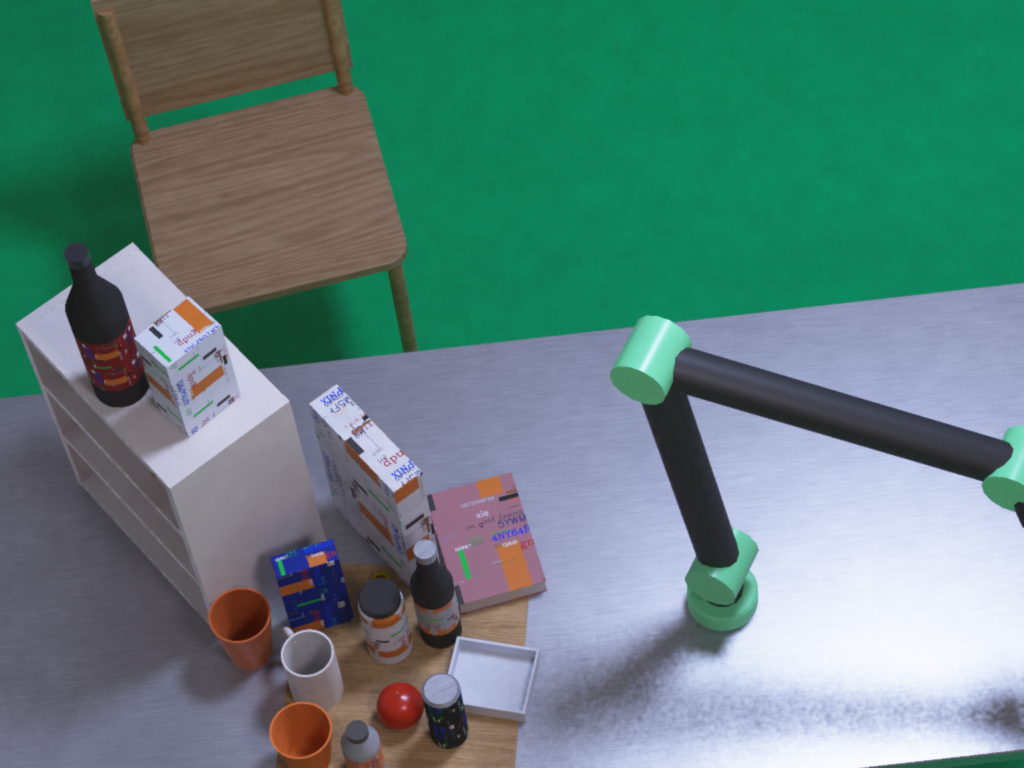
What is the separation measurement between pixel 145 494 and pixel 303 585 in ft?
0.838

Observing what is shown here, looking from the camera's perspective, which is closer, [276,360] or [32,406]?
[32,406]

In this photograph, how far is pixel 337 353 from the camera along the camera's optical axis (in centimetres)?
539.9

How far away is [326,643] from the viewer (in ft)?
12.787

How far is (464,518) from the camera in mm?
4057

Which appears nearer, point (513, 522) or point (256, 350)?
point (513, 522)

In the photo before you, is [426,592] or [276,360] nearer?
[426,592]

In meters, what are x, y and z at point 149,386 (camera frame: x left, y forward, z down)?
(0.483, 3.756, 0.003)

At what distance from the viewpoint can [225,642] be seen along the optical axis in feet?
12.784

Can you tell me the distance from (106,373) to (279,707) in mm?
578

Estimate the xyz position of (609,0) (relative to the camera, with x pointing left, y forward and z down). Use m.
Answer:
(-0.202, 5.829, -0.793)

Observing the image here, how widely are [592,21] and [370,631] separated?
2.226 meters

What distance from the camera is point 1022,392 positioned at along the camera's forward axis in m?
4.138

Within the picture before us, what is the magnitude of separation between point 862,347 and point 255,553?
3.172 ft

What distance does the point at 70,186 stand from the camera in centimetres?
566.9

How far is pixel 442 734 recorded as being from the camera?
3.850 m

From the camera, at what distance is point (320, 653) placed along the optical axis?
3940 millimetres
